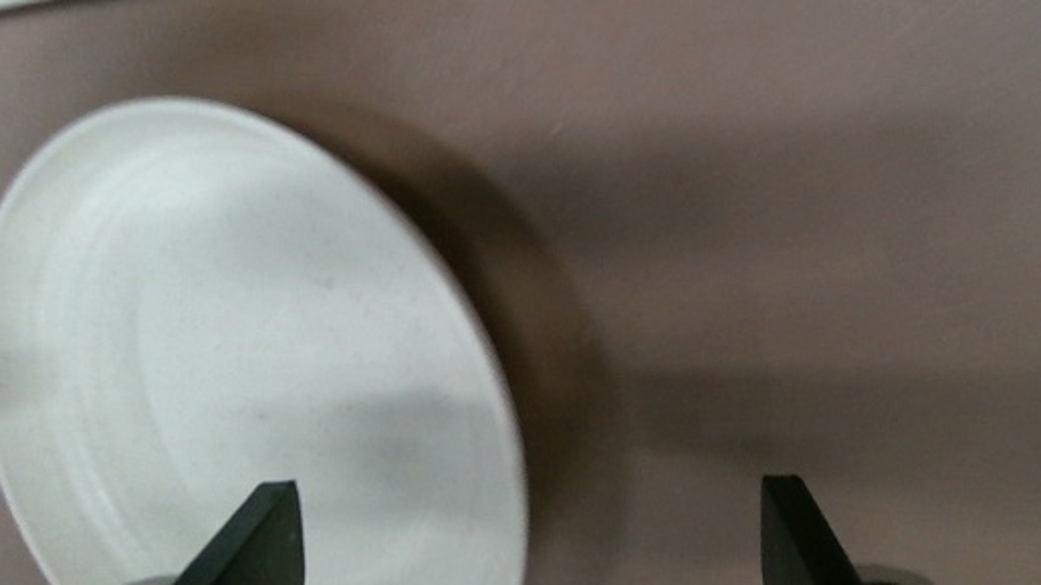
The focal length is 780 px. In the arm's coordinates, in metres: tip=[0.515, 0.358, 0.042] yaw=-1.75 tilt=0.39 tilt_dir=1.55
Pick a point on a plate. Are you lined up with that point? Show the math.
Plate: at (218, 347)
Where the gripper would land: (604, 409)
Error right in the image ≈ -0.129 m
Error up in the image ≈ 0.002 m
Image right, in the arm's axes = (cos(yaw), sin(yaw)) = (cos(-1.75), sin(-1.75)) = (-0.178, -0.984)
Image up, in the arm's axes = (-sin(yaw), cos(yaw)) = (0.984, -0.178)
Move = error right × image right + error up × image up = -0.129 × (-0.178, -0.984) + 0.002 × (0.984, -0.178) = (0.025, 0.127) m
New position = tip + move = (0.515, 0.358) + (0.025, 0.127) = (0.540, 0.485) m
Length of the move = √(0.025² + 0.127²) = 0.129 m
Lined up (within 0.02 m)? 0.129 ≥ 0.02, so no
